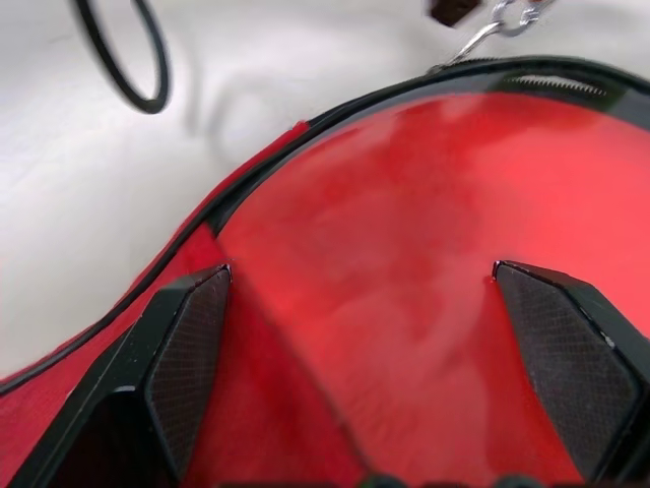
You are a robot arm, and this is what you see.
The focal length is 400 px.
**Relative to the camera, is the point at (236, 402) nearer than the point at (114, 375)?**
no

**For this image, determine the depth of the point at (363, 359). Give it in centimetres. Don't use digits.**
nine centimetres

**does the point at (561, 380) sit further than 3 centimetres away from the lens**
yes

